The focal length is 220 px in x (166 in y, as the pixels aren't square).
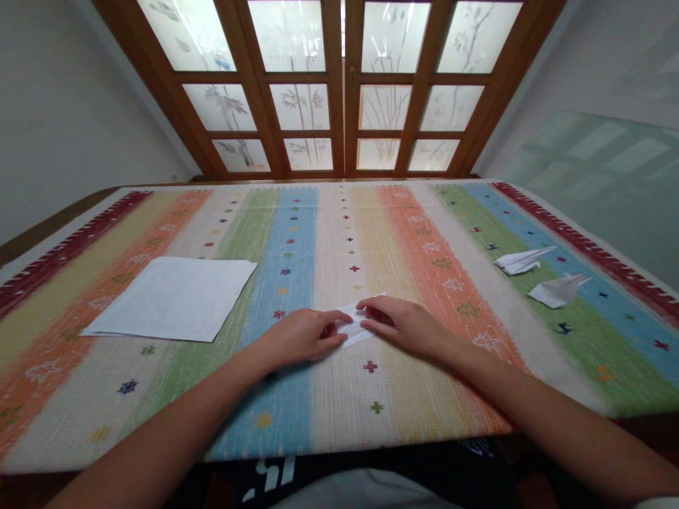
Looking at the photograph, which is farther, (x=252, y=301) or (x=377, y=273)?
(x=377, y=273)

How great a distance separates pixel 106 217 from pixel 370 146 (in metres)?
2.001

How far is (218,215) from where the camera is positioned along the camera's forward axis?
0.645 m

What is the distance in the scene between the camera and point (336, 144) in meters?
1.968

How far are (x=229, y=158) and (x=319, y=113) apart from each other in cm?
97.3

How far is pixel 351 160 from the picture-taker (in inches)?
84.10

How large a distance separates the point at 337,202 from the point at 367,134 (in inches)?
64.91

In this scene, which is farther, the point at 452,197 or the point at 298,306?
the point at 452,197

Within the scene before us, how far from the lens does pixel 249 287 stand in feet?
1.464

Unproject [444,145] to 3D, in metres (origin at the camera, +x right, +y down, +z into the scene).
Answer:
(0.933, -1.291, 1.928)

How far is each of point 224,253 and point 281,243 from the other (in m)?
0.133

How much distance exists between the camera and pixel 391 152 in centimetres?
202.7

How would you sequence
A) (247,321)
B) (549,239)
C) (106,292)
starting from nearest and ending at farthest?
1. (247,321)
2. (106,292)
3. (549,239)

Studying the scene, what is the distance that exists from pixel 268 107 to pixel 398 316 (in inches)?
85.04

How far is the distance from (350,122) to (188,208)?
5.676 feet

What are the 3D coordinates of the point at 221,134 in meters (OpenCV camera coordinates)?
(-0.976, -1.314, 1.875)

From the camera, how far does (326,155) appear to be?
2.046 metres

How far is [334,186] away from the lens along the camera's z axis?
0.781m

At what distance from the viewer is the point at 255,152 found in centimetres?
200.2

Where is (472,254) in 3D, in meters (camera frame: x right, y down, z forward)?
(0.313, 0.001, 0.504)

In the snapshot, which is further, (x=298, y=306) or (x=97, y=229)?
(x=97, y=229)

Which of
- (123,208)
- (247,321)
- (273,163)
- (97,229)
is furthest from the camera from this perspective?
(273,163)

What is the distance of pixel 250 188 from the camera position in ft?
2.529
